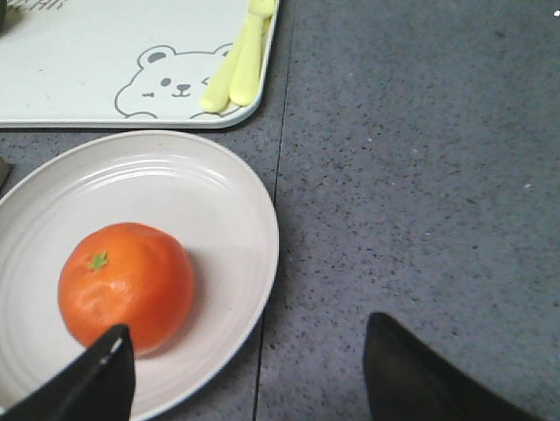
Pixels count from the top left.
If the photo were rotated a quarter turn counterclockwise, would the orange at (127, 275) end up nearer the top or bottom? bottom
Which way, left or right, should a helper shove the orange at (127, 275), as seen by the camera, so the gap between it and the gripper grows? left
